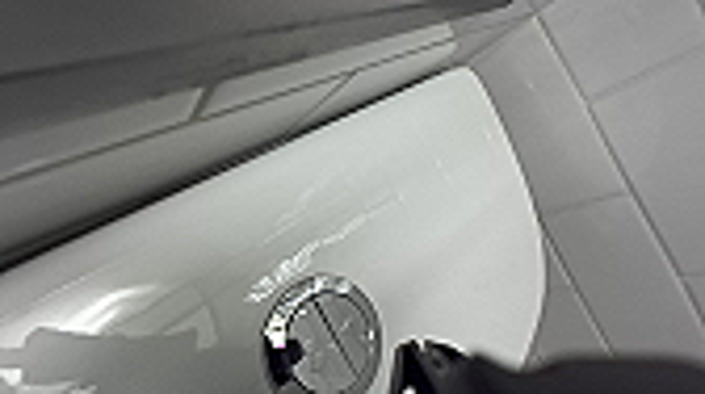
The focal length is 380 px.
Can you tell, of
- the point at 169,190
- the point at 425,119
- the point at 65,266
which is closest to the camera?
the point at 65,266

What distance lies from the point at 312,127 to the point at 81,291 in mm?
135

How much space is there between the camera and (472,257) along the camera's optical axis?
0.778 feet

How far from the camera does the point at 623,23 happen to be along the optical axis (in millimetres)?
253

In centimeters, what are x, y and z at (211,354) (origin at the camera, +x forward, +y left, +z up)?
(14.6, 5.3, -5.7)

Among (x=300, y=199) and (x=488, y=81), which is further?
(x=488, y=81)

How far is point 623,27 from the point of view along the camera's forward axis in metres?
0.254

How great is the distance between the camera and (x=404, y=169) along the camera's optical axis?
0.228 metres

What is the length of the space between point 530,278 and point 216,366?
0.714 feet

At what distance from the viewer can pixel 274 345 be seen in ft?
0.523

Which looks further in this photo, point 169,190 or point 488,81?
point 488,81

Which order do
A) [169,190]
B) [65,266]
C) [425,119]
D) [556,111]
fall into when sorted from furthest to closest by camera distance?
[556,111] > [425,119] > [169,190] > [65,266]

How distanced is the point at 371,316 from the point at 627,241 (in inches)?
9.69

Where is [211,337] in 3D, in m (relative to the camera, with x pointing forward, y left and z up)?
(0.148, 0.053, -0.051)

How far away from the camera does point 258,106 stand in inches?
5.44

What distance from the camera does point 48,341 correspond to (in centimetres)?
12.3

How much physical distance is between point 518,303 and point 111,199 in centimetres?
24.0

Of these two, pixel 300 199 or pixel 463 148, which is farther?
pixel 463 148

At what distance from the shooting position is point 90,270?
5.34 inches

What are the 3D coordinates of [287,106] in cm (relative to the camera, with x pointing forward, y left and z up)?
(16.0, 2.6, 4.3)

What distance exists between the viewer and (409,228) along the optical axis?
0.709ft

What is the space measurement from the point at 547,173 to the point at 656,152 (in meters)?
0.076

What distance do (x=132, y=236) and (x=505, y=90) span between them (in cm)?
30.4
